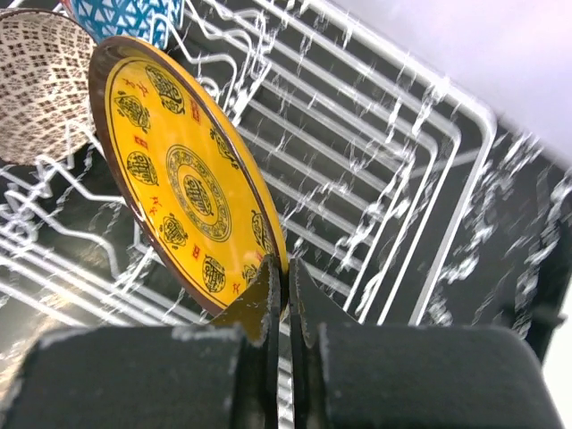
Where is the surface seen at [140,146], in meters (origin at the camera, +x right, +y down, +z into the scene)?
(-0.082, -0.040, 0.192)

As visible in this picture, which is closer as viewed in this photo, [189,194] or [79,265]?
[189,194]

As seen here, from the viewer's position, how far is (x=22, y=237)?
1.045 ft

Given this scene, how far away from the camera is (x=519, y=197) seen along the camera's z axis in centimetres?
44.7

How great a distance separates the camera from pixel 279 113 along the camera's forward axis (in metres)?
0.393

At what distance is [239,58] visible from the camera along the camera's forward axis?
1.288ft

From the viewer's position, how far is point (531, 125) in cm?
45.4

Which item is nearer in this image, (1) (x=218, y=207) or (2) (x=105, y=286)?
(1) (x=218, y=207)

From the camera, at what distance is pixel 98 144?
326 mm

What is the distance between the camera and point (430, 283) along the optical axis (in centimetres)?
40.1

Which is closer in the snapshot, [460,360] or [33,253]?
[460,360]

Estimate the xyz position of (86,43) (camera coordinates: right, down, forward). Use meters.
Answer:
(-0.162, -0.139, 0.275)

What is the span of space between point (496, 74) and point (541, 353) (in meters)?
0.328

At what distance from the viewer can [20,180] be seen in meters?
0.325

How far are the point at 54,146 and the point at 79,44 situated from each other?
86mm

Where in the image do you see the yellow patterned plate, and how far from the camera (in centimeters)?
(183,192), 19.5 centimeters

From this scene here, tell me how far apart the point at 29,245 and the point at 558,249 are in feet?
1.975

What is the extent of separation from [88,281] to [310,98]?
301mm
